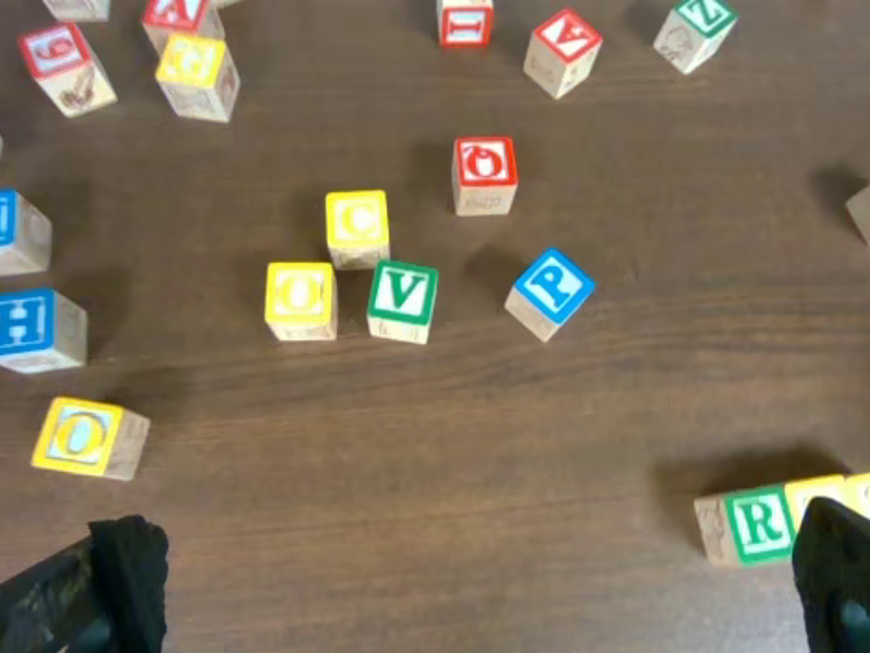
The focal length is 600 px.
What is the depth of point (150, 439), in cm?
28.6
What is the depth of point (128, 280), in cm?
30.9
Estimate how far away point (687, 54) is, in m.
0.373
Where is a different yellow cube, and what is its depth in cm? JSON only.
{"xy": [93, 437], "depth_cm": 25.5}
